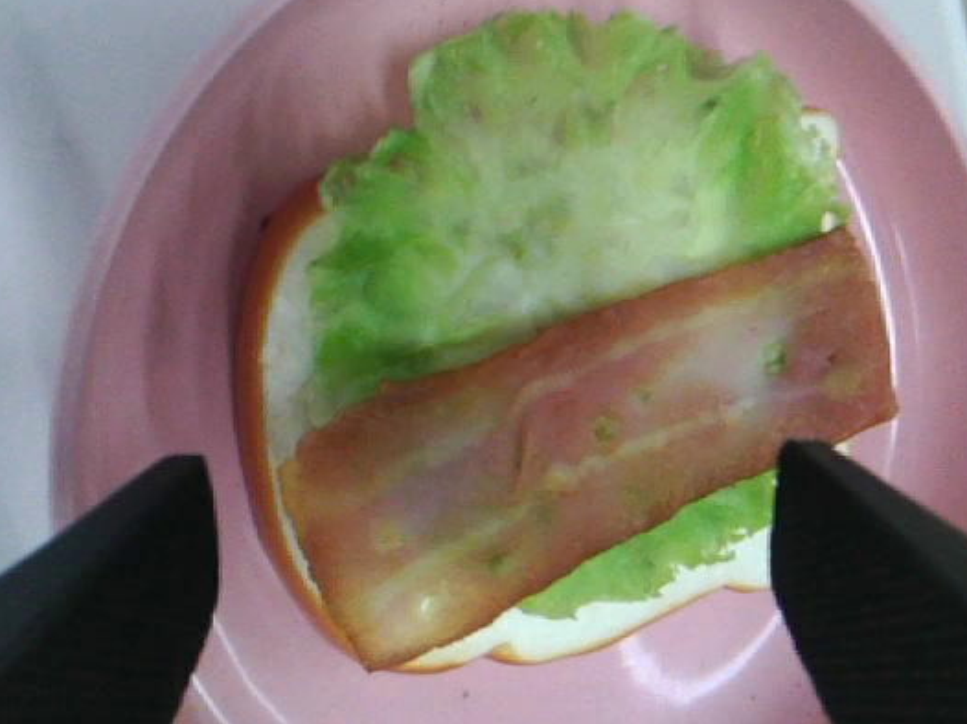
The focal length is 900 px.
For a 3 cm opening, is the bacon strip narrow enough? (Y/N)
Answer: N
